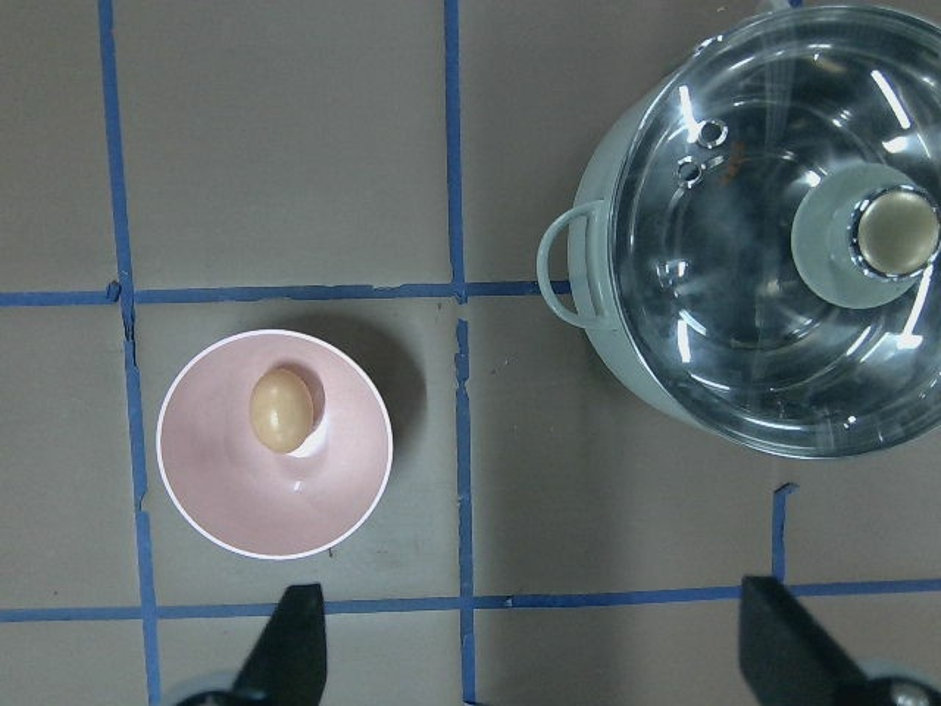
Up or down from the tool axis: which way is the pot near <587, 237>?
To aim directly at the pot near <587, 237>, the end effector must shift, in its own frame, up.

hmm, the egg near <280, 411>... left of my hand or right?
To line up with the egg near <280, 411>, the gripper must shift left.

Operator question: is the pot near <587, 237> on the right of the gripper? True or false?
True.

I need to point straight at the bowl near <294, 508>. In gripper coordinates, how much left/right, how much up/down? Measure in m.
To center the bowl near <294, 508> on the tool axis, the gripper moves 0.140 m left and 0.084 m down.

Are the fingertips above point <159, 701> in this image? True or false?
True.

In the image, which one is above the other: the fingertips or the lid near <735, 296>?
The lid near <735, 296> appears above the fingertips in the image.

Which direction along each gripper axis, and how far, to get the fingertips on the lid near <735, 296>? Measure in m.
The hand-frame displacement from the fingertips to the lid near <735, 296> is 0.160 m right, 0.063 m up and 0.306 m forward.

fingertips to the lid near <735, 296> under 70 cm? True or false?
True.

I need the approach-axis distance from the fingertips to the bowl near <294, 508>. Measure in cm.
Moving straight along its axis, the tool tip reaches the level of the bowl near <294, 508> after 30.5 cm.

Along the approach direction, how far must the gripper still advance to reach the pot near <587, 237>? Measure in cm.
The approach depth from the fingertips to the pot near <587, 237> is about 22.9 cm.

